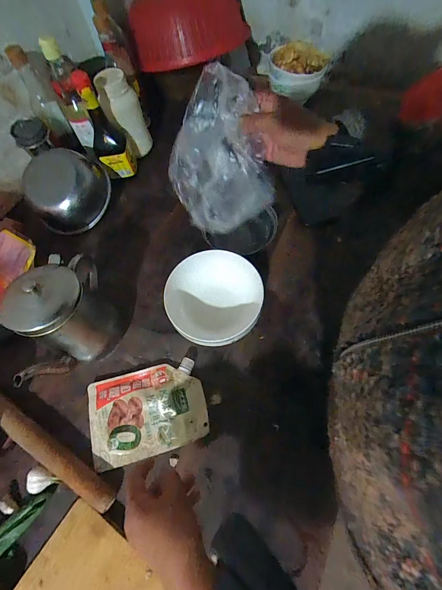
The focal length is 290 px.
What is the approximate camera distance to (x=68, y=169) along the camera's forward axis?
2.023 ft

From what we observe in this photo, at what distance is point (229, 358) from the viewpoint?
482mm

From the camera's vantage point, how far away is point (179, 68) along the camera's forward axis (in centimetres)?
79.9

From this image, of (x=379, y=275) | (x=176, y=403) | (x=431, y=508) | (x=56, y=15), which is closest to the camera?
(x=431, y=508)

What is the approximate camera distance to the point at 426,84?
0.629 m

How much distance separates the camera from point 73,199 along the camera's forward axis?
0.626m

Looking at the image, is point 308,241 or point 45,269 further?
point 308,241

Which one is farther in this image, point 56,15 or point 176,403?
point 56,15

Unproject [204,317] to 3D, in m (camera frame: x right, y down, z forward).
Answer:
(-0.029, 0.039, 0.507)

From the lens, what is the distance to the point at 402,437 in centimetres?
12.2

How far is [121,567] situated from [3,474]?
21.6 cm

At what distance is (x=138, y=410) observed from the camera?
447 mm

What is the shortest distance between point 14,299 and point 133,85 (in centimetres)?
61.5

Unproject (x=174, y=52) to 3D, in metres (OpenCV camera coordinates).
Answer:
(-0.120, -0.622, 0.749)

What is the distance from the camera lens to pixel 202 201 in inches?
15.58

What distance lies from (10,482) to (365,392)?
50.7 centimetres

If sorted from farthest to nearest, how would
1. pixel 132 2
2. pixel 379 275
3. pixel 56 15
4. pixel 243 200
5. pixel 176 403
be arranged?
1. pixel 132 2
2. pixel 56 15
3. pixel 176 403
4. pixel 243 200
5. pixel 379 275

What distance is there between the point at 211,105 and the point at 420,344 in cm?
33.0

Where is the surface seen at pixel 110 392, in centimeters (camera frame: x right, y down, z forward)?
(-17.4, 15.3, 45.9)

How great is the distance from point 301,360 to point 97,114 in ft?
2.113

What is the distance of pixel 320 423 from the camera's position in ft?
1.395

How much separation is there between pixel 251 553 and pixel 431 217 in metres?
0.282
